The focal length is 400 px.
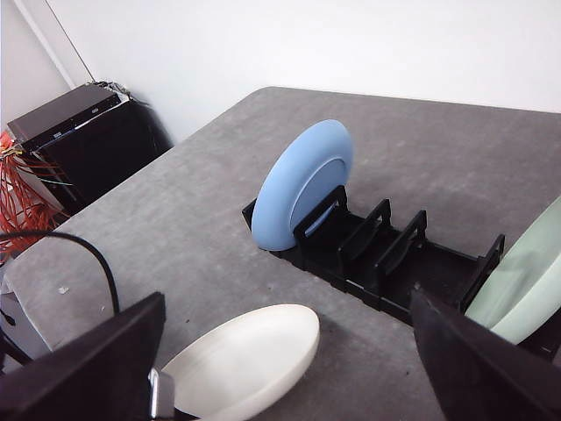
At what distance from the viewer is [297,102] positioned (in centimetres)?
100.2

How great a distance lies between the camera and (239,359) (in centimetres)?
41.6

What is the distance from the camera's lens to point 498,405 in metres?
0.081

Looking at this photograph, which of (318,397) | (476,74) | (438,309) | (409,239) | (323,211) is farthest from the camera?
(476,74)

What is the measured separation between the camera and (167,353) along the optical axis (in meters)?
0.524

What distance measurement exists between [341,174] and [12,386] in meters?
0.497

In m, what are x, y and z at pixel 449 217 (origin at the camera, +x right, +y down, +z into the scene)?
(0.229, 0.011, 0.565)

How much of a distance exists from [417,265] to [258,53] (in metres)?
0.795

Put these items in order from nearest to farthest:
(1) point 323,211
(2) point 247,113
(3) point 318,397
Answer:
(3) point 318,397 < (1) point 323,211 < (2) point 247,113

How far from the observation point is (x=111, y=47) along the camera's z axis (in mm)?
1676

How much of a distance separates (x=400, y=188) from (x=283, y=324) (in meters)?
0.323

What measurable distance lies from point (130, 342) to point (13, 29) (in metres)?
2.526

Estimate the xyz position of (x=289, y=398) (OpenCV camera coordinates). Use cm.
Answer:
(0.2, 20.5, 43.1)

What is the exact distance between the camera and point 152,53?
147.4 centimetres

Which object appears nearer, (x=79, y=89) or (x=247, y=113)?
(x=247, y=113)

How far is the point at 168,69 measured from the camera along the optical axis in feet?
4.834

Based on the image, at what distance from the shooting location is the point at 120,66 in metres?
1.739

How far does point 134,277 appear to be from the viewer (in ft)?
2.169

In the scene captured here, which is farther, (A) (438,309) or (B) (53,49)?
(B) (53,49)

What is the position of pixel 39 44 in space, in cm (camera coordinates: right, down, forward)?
(-131.7, -87.5, 210.5)

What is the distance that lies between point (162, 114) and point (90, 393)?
1.826m

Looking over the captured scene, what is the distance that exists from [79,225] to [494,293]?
77.8 cm

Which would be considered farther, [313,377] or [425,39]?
[425,39]
